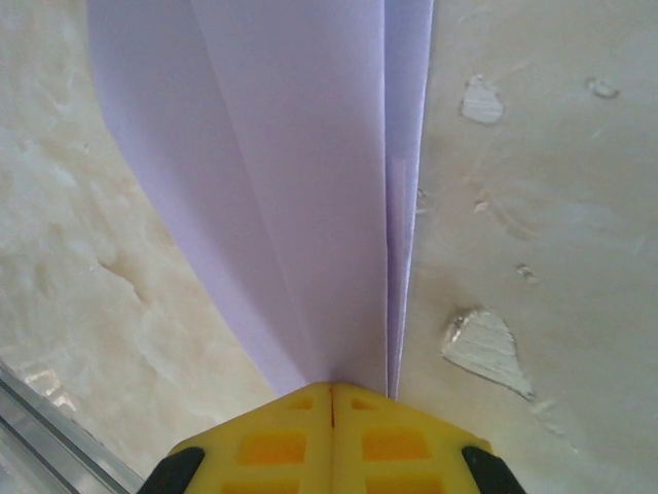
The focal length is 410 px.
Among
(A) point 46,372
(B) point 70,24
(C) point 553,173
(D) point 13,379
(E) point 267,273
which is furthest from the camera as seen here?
(D) point 13,379

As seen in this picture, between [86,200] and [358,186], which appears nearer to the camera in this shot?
[358,186]

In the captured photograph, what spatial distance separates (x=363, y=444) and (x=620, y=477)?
4.2 centimetres

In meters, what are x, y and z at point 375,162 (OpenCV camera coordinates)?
(0.009, -0.017, 0.077)

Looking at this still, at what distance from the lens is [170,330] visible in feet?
0.408

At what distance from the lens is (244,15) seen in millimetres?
84

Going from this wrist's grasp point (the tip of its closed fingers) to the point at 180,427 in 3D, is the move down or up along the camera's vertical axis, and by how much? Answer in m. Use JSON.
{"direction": "down", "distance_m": 0.023}

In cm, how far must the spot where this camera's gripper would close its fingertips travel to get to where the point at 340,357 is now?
1.1

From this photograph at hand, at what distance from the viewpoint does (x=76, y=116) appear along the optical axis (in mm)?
127

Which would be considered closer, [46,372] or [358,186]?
[358,186]

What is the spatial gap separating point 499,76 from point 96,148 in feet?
0.384

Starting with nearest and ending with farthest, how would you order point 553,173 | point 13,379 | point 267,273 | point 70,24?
point 553,173
point 267,273
point 70,24
point 13,379

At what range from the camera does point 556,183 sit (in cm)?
6.2

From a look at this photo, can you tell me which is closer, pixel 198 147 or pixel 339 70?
pixel 339 70

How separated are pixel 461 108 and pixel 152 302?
105 millimetres

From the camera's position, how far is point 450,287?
2.92 inches

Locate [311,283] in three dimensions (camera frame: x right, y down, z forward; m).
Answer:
(-0.004, 0.007, 0.092)

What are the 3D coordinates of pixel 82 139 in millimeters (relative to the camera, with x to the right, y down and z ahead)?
(-78, -36, 127)

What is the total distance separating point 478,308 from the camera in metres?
0.072

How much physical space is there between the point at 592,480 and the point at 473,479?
0.029 m

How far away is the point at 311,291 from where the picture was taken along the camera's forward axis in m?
0.092

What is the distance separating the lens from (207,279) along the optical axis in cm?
11.0

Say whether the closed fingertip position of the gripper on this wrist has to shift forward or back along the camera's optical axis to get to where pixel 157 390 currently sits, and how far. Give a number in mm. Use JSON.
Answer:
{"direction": "forward", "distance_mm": 42}

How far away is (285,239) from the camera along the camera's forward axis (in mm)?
93

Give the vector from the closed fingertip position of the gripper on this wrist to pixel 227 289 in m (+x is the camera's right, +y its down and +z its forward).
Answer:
(-0.027, -0.025, 0.013)
